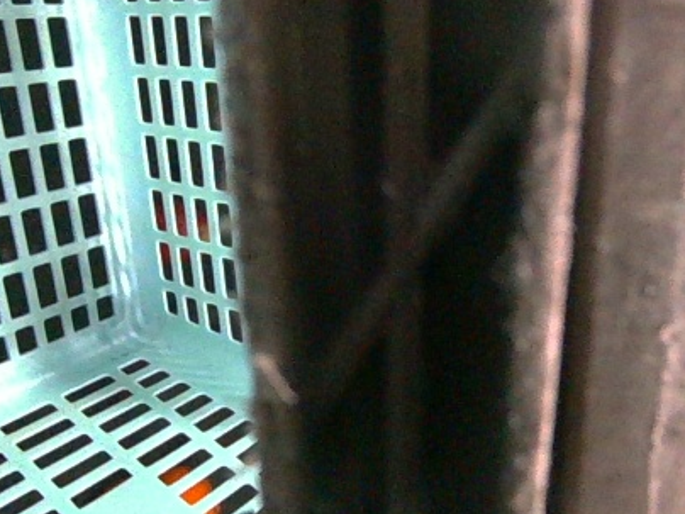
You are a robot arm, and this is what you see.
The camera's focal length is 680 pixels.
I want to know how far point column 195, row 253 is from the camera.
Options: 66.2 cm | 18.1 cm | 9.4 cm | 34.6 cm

34.6 cm

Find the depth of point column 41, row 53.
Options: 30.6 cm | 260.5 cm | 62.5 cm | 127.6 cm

30.6 cm

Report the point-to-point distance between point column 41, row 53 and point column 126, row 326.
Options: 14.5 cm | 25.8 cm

14.5 cm

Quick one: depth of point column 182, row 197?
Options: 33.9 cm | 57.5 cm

33.9 cm

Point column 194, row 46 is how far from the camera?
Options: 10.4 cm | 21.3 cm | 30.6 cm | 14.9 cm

30.6 cm

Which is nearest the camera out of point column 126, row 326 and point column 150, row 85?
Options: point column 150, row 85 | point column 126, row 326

point column 150, row 85

